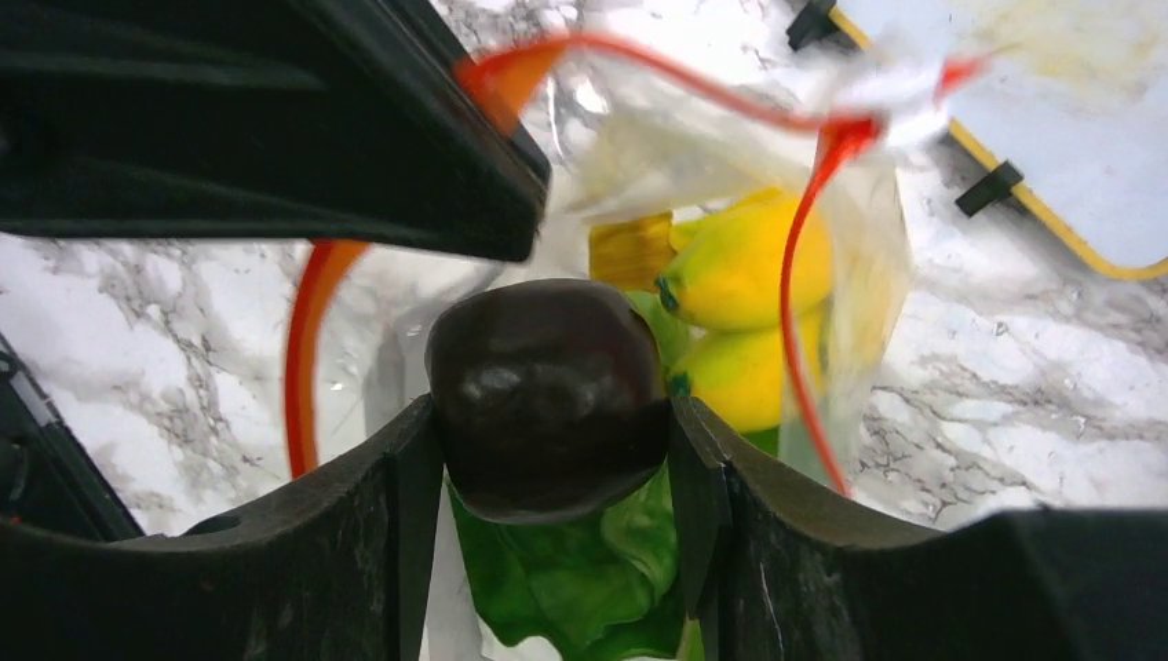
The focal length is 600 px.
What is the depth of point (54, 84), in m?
0.075
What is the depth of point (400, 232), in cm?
9.0
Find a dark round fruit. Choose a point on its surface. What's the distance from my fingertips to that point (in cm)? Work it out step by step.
Where the fingertips would meet: at (560, 408), depth: about 14.9 cm
Dark round fruit: at (541, 350), depth: about 12.8 cm
Ahead = object depth - fingertip depth = 12.8 - 14.9 = -2.1 cm
Right of the fingertips: about -0.3 cm
Down from the fingertips: about -1.5 cm
Straight-line distance = sqrt(ahead^2 + right^2 + down^2) = sqrt((-2.1)^2 + (-0.3)^2 + (-1.5)^2) = 2.6 cm
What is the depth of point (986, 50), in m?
0.310
